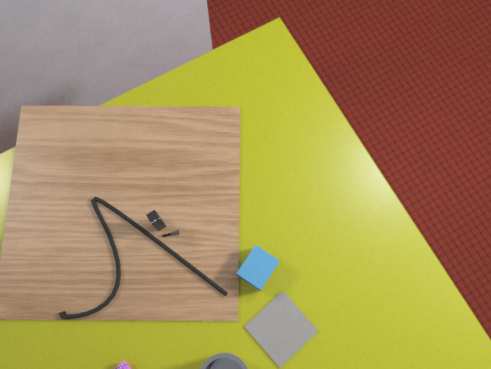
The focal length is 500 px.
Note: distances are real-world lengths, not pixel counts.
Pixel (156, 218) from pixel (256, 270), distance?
~5.3 inches

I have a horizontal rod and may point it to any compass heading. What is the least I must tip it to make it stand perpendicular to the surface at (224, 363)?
~90°

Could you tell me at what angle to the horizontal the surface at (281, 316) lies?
~0°

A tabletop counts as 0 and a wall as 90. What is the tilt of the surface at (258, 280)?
~0°

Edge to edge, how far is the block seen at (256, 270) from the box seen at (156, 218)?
~4.3 inches

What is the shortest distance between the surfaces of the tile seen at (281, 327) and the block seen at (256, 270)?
~0.7 inches

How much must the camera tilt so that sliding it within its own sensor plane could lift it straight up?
~74°

